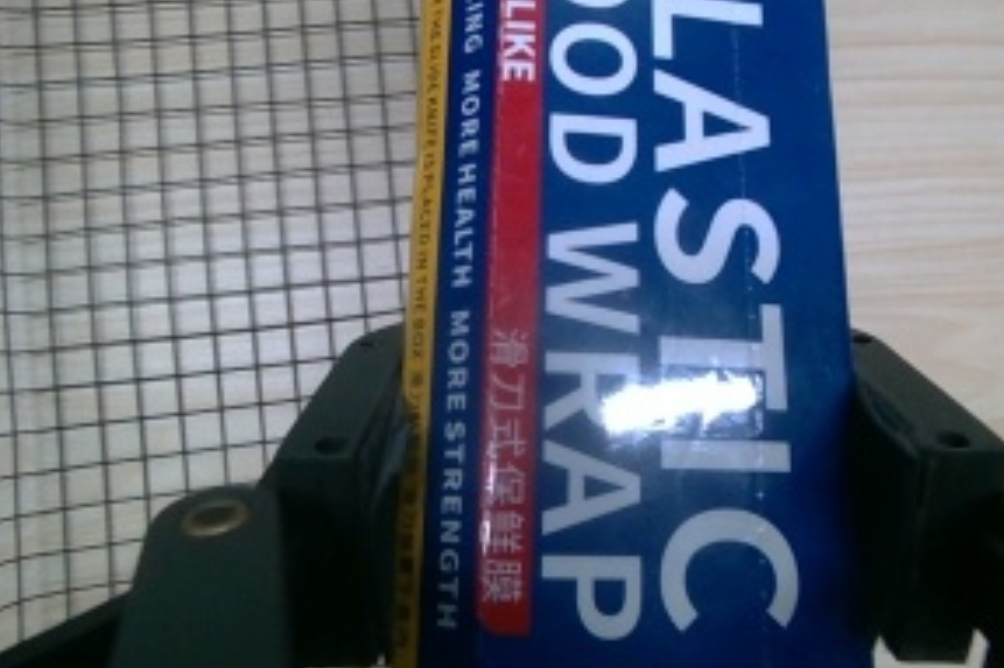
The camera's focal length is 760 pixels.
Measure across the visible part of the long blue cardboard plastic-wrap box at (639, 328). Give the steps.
Real span ≈ 5.1 cm
Edges: (411, 328), (844, 328)
Span in pixels = 844 − 411 = 433 px
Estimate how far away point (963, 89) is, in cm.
29.2
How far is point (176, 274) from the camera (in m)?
0.26
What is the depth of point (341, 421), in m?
0.08
